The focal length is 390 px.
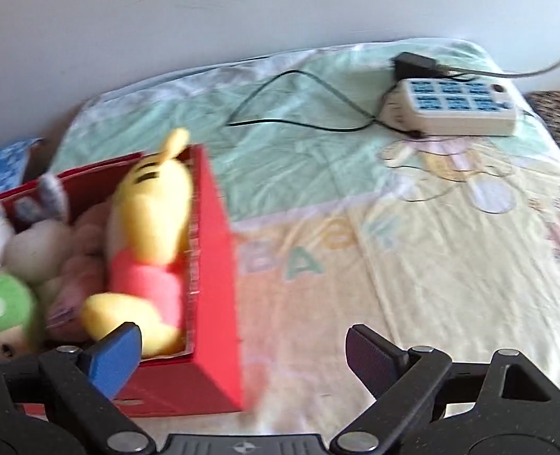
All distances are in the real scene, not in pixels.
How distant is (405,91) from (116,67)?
51.1cm

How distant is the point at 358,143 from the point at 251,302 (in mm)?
247

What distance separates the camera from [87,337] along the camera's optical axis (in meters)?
0.248

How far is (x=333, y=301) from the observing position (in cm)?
35.6

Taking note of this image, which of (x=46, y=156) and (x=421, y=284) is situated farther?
(x=46, y=156)

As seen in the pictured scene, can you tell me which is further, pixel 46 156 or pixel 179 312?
pixel 46 156

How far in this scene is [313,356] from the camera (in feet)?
1.067

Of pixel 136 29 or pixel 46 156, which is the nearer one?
pixel 136 29

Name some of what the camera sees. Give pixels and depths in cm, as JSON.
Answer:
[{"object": "white power strip", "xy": [451, 108], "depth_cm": 45.7}, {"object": "bed sheet", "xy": [430, 270], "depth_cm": 36.1}]

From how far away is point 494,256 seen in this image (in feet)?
1.168

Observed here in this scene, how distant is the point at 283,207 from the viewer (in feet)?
1.427

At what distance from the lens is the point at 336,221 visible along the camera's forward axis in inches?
16.27

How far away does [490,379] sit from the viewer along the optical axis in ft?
0.241

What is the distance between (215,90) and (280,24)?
0.540 feet

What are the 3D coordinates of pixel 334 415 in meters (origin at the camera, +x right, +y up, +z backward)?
(0.047, -0.151, -0.290)

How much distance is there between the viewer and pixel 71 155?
568 millimetres

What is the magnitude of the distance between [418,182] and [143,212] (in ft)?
1.039

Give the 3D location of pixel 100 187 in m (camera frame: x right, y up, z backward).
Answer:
(-0.165, 0.037, -0.334)
